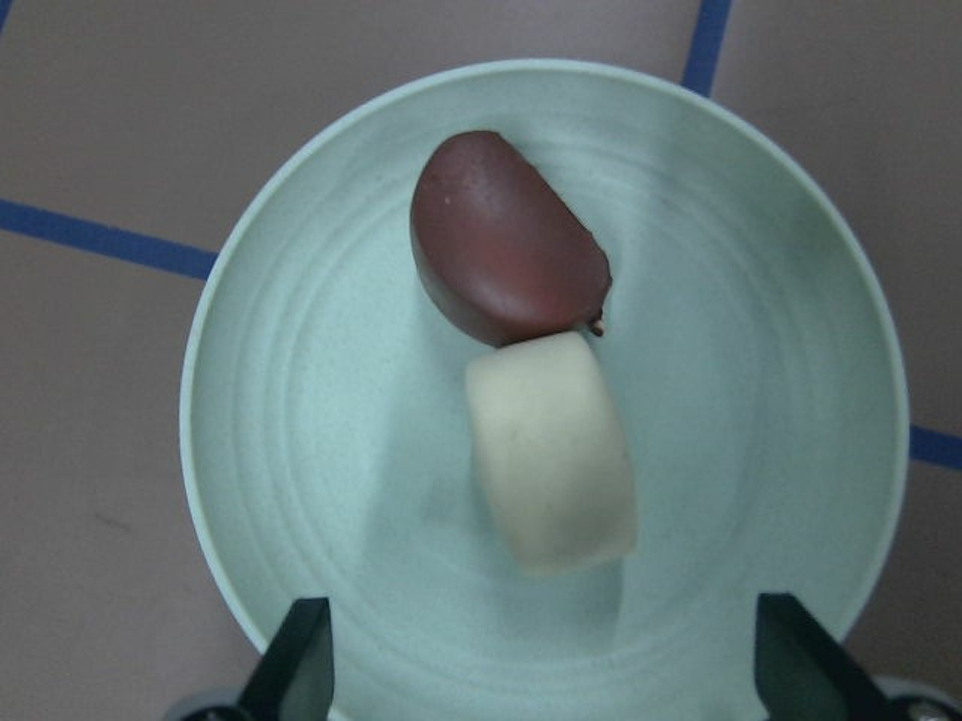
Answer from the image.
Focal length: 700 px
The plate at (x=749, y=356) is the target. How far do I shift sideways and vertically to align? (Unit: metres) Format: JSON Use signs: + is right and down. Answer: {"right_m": 0.068, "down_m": -0.054}
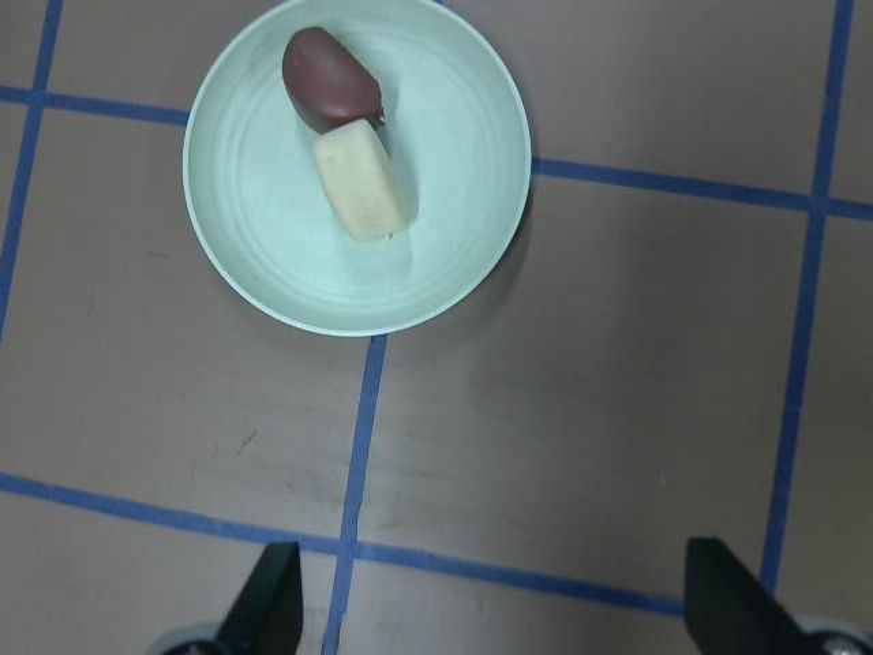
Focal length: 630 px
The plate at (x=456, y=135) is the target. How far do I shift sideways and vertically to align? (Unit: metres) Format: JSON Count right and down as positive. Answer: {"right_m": -0.003, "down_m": -0.150}
